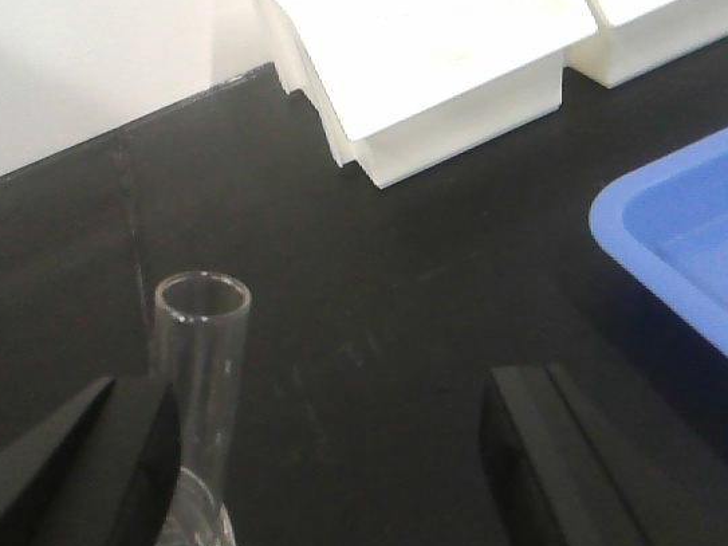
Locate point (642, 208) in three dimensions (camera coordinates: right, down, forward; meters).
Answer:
(0.125, -0.029, 0.305)

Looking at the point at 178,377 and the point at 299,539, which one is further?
the point at 299,539

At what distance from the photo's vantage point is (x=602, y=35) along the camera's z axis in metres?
0.399

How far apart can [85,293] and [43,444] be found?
368 mm

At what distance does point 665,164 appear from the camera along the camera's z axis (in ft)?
1.017

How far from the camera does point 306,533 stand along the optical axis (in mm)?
261

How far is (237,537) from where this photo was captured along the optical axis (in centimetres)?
26.7

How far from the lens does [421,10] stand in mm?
512

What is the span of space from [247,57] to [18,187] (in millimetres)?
236

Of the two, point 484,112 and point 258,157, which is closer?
point 484,112

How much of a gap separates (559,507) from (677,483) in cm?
18.7

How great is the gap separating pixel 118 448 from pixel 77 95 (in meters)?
0.559

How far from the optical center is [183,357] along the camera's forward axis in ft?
0.438

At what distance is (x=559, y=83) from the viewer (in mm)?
410

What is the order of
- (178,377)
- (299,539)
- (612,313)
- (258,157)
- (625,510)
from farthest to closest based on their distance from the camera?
(258,157)
(612,313)
(299,539)
(178,377)
(625,510)

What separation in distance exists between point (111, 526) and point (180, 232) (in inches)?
15.22

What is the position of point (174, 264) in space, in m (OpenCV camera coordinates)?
(-0.121, -0.005, 0.419)

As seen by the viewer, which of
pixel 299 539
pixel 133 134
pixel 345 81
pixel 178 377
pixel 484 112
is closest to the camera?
pixel 178 377

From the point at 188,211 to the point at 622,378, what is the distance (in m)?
0.309

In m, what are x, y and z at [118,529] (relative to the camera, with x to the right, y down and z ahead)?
(-0.028, 0.030, 0.077)

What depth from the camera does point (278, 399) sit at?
1.031ft

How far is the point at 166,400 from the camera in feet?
0.339

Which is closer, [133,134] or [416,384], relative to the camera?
[416,384]
